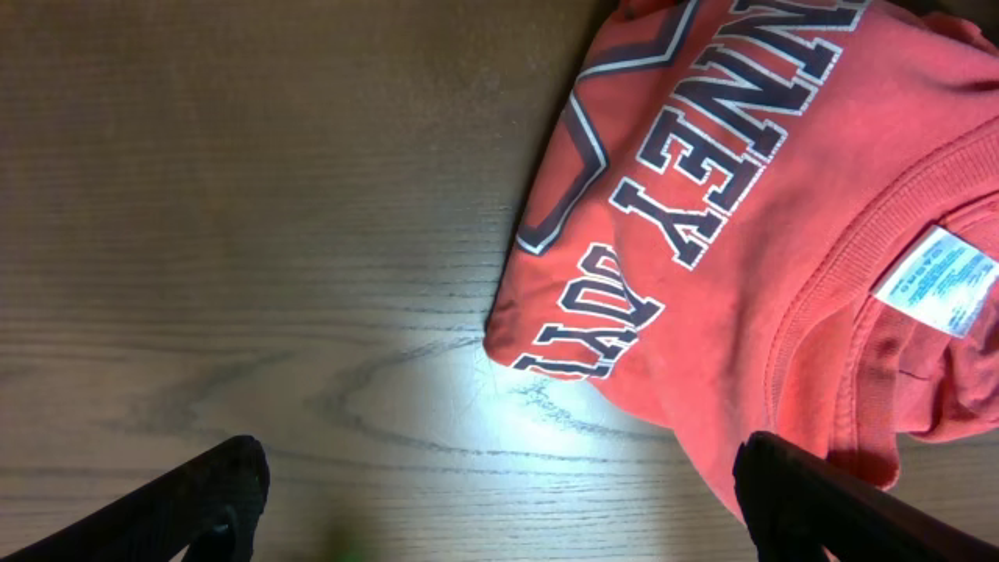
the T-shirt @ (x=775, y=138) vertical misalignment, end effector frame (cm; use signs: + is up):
3.9
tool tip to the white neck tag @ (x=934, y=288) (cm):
19.5
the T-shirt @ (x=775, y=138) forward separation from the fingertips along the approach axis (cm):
11.3
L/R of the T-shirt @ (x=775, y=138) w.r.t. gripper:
right
